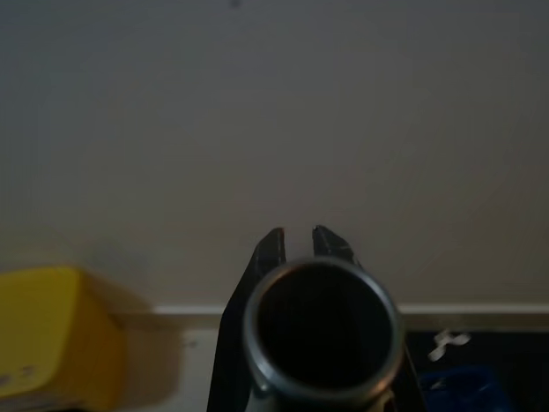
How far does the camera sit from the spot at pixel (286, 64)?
15.5 inches.
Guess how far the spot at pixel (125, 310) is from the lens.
30.9 inches.
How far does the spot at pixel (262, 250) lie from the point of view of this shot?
3.1 inches.
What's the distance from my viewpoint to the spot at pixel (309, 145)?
18.2 inches.
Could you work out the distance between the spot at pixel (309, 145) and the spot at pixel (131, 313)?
23.0 inches.
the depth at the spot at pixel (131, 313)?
31.0 inches.
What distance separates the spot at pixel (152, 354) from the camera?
31.9 inches.
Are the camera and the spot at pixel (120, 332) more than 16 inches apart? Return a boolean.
True
